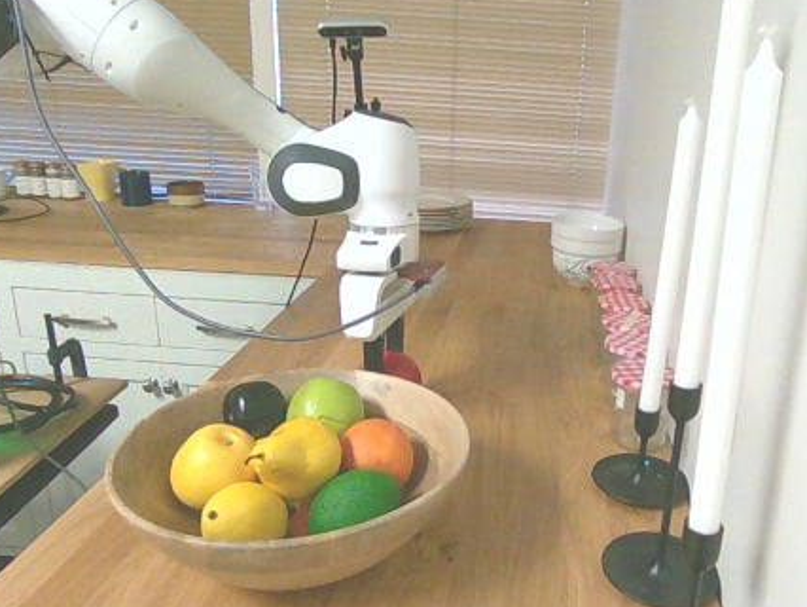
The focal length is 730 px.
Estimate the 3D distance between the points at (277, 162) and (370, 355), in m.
0.253
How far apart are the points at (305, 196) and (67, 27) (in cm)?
30.0
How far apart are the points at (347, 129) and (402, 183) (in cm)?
8.6
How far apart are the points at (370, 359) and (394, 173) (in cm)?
22.9
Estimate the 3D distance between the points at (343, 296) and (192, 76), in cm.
30.9
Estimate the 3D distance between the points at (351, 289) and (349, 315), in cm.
3.0
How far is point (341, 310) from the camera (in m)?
0.838
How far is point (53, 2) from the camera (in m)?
0.775
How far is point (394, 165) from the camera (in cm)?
84.7
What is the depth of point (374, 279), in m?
0.833
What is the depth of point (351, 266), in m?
0.834
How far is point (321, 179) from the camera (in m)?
0.833
